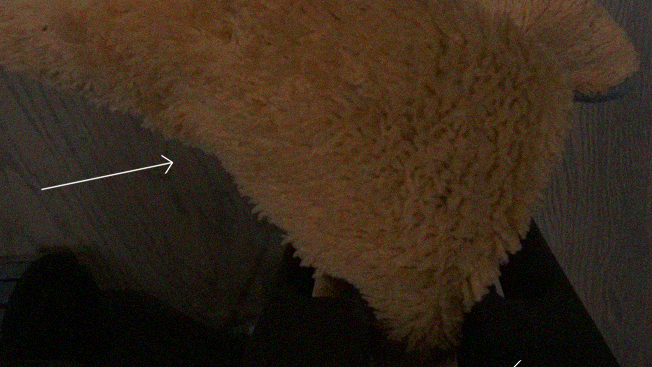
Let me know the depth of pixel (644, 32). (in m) ~0.410 m
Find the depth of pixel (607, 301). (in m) ~0.541 m
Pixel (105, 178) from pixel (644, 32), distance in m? ~0.496 m
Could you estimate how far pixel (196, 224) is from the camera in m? ~0.530 m
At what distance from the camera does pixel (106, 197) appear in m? ~0.522 m
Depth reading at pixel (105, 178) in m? ~0.512 m
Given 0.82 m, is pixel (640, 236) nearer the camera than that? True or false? true
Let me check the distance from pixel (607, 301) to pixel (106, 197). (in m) ~0.519 m
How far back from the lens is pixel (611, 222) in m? ~0.497 m
